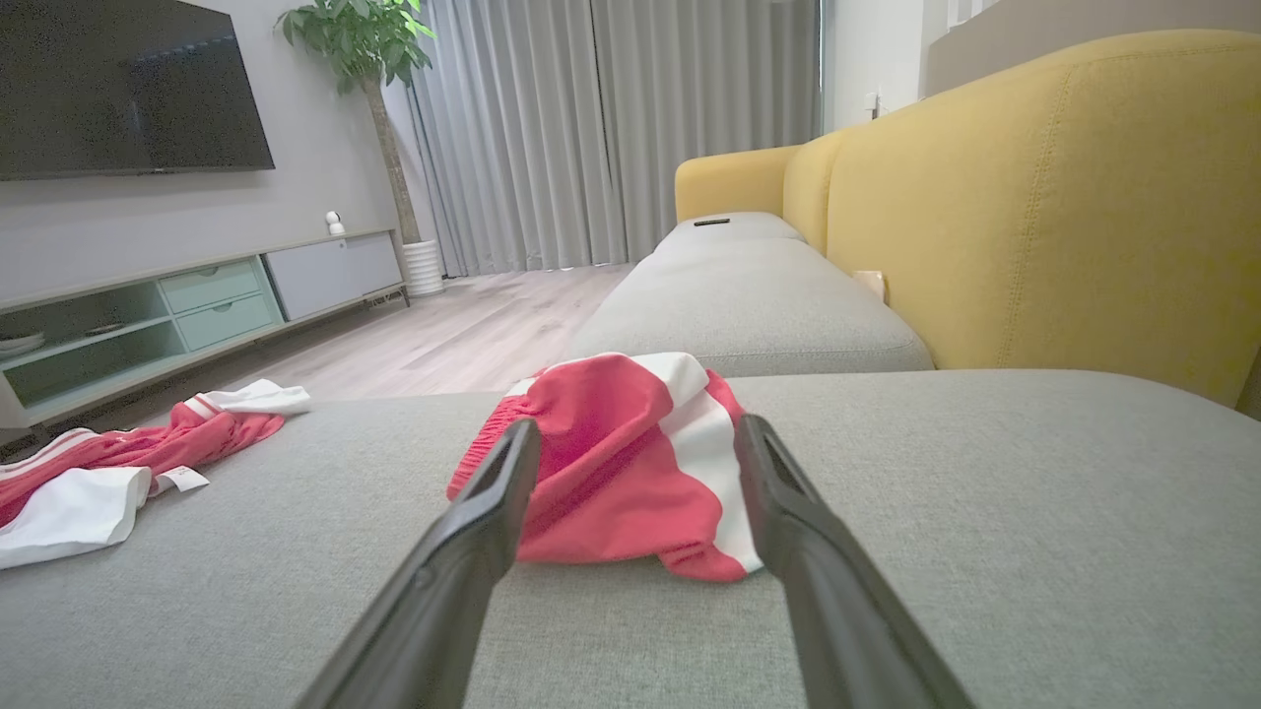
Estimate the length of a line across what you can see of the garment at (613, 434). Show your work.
True size ≈ 10.4 cm
Edges: (600, 562), (622, 354)
Size in pixels = √((622 − 600)² + (562 − 354)²) = 209 px
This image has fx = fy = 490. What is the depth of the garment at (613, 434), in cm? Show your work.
Distance from the camera = focal length × true size / size in pixels = 490 × 10.4 / 209 = 24.4 cm
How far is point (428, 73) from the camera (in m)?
3.658
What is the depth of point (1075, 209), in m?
0.490
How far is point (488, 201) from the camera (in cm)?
396.7
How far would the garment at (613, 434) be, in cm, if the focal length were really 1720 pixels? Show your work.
Distance from the camera = focal length × true size / size in pixels = 1720 × 10.4 / 209 = 85.6 cm
